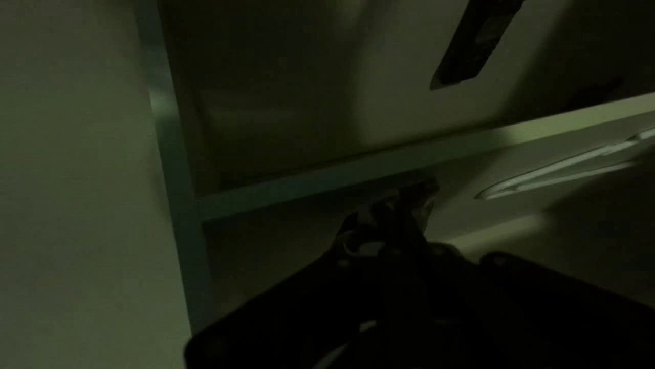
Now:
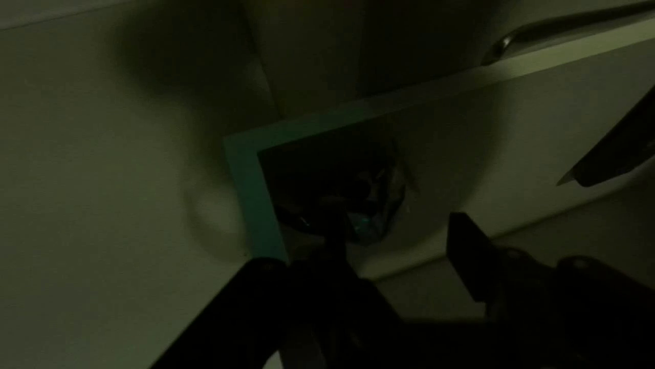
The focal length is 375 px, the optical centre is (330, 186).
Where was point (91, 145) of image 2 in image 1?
out of view
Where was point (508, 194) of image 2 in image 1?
[388, 85]
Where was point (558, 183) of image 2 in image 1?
[430, 88]
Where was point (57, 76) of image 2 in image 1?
out of view
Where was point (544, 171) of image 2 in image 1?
[413, 65]
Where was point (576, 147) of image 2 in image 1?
[432, 42]
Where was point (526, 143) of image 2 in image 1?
[384, 23]
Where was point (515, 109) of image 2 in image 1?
out of view
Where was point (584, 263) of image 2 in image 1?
on the gripper
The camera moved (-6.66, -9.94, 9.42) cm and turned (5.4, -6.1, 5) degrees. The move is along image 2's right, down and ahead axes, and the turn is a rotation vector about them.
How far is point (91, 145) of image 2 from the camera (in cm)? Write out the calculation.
Same point in image 1: out of view, so can't triangulate
Depth by eye ≈ 15.0 cm
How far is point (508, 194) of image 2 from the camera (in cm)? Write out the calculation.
Same point in image 1: (388, 85)
Lens distortion: small
With the camera's turn undone = (388, 85) rotated by (-5.4, 6.1, -5) degrees = (420, 114)
Disparity in x = 420 − 508 = -88 px
Pixels from centre = 420 − 330 = 90 px
Depth = (focal length × move right − pixels from centre × move ahead) ÷ disparity = (375 × (-6.66) − 90 × 9.42) ÷ (-88) = (-2497.5 − 847.8) ÷ (-88) = -3345.3 ÷ (-88) = 38.0 cm
